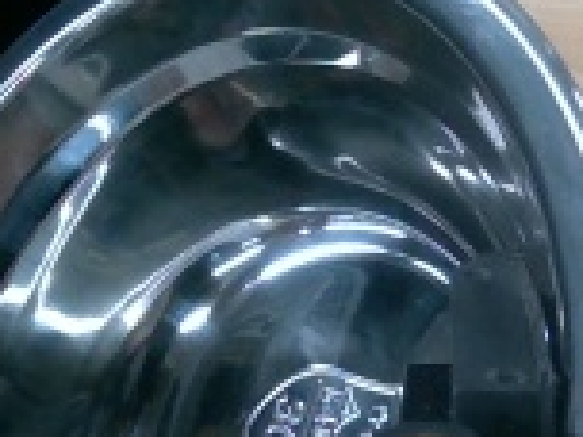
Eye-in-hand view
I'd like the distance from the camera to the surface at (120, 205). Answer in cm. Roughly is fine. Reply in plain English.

Somewhere near 19 cm.

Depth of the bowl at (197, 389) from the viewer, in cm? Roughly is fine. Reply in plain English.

I'd say 19 cm.

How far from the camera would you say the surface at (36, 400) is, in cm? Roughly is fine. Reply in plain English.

Estimated at 20 cm.

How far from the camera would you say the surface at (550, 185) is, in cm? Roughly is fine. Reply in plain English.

It's 8 cm away.

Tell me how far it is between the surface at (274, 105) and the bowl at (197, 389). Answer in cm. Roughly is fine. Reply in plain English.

Around 7 cm, point to point.

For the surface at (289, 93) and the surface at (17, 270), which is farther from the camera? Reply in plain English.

Probably the surface at (17, 270).

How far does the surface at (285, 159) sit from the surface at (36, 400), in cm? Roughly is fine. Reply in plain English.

Just about 8 cm.

